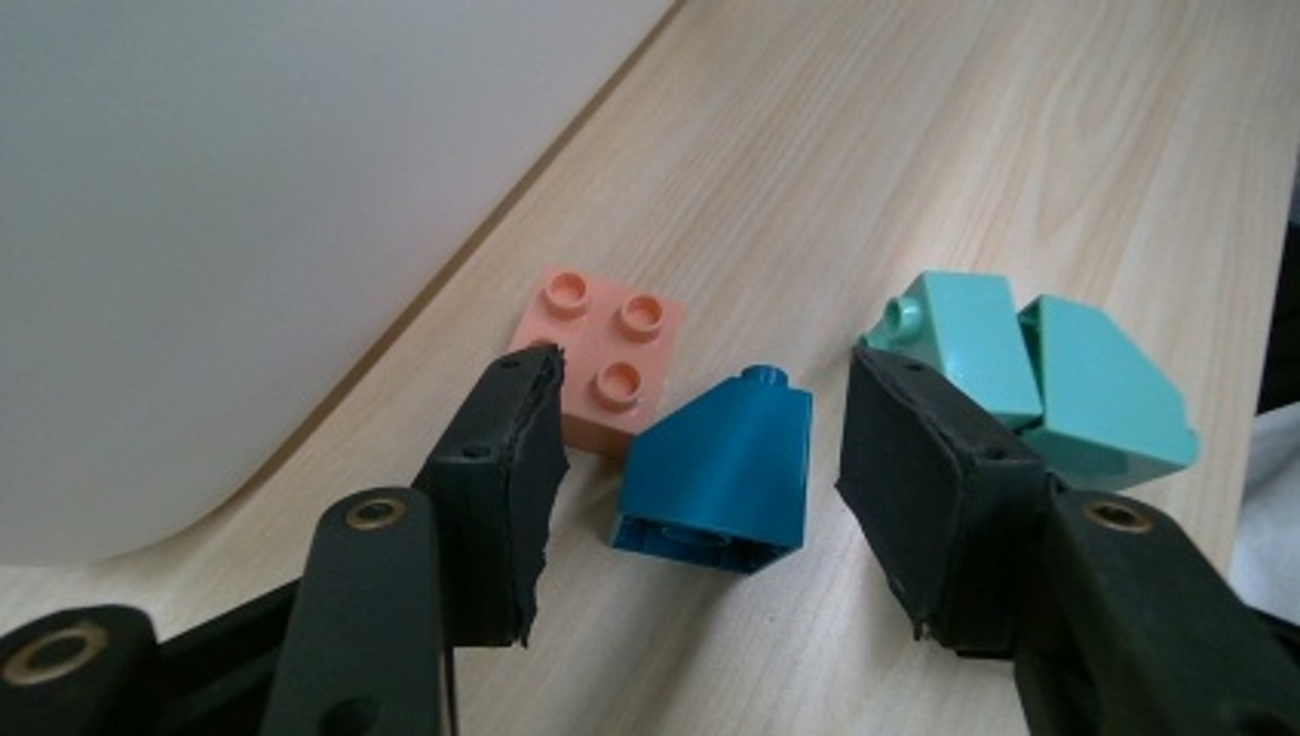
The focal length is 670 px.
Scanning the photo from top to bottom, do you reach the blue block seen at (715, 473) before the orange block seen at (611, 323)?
no

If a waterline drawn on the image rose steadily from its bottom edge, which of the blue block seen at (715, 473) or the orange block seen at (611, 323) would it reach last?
the orange block

